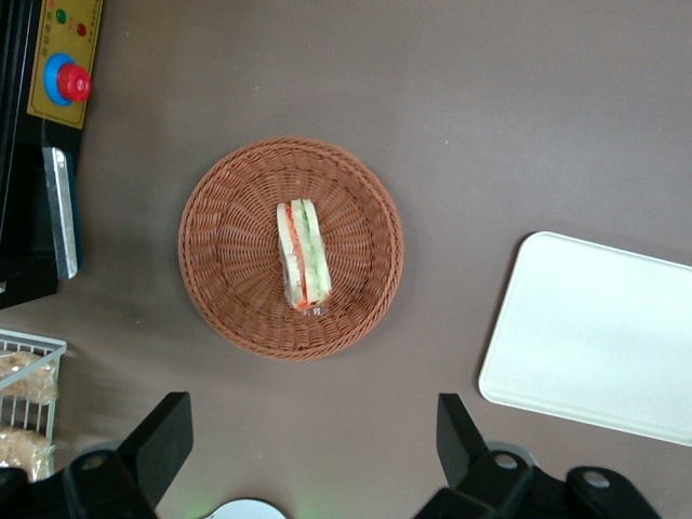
how far away is the cream-beige tray from the camera in this shot
Measure in cm. Not visible? Then just say "can't see it". 61.8 centimetres.
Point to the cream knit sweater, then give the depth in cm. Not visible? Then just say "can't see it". can't see it
Say the depth of the spot at (163, 198). Measure in cm. 58.9 centimetres.
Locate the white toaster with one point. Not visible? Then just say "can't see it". can't see it
Does the photo show a sandwich? (Y/N) Y.
Is the spot at (84, 128) at less than 24 centimetres from the camera? (Y/N) N.
Point to a red button, then give the depth in cm. Not visible? Then just say "can't see it". (66, 80), 49.1 centimetres
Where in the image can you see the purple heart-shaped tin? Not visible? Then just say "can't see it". can't see it
